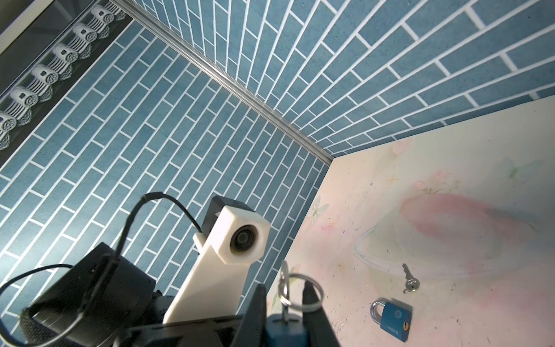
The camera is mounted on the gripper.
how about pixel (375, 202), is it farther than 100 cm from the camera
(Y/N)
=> N
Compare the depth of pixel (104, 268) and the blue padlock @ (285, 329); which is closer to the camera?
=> the blue padlock @ (285, 329)
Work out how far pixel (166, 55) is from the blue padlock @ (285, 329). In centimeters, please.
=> 84.1 cm
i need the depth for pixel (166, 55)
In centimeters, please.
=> 66.1 cm
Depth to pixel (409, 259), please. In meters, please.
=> 0.323 m
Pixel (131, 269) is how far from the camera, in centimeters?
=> 15.6 cm
